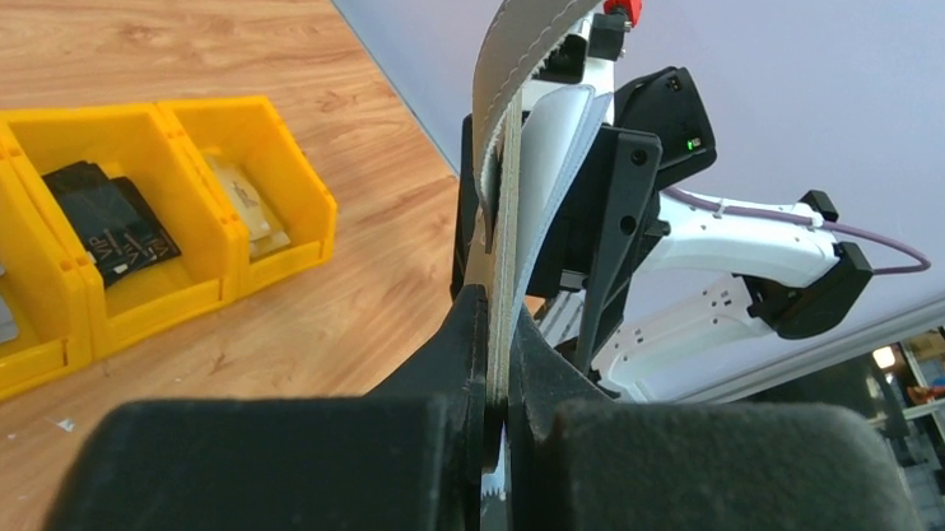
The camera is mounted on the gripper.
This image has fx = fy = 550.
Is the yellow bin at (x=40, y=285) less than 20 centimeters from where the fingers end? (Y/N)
N
